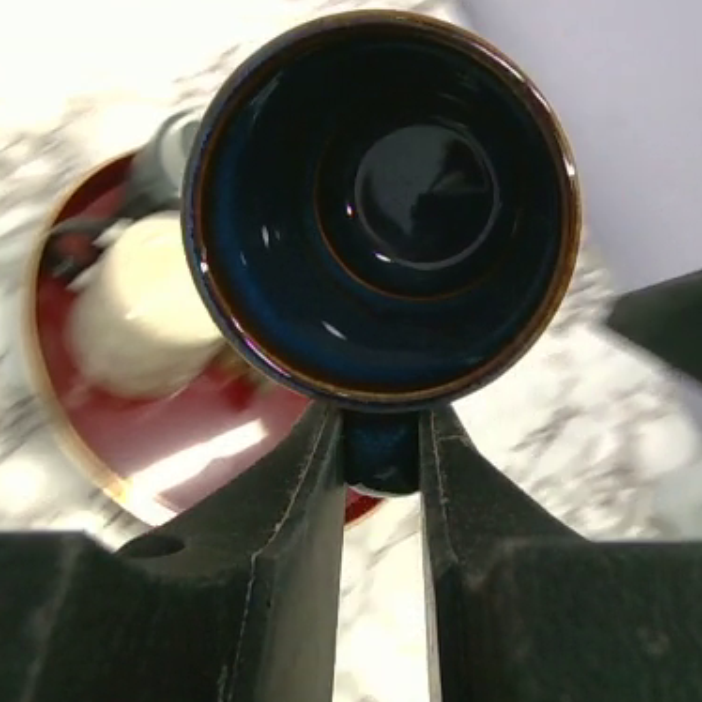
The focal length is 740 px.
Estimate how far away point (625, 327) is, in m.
0.251
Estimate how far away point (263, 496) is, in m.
0.091
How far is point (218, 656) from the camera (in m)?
0.054
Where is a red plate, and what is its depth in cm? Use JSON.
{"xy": [158, 457], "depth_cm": 45.5}
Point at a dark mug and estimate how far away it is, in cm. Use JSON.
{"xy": [383, 224], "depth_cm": 14.2}
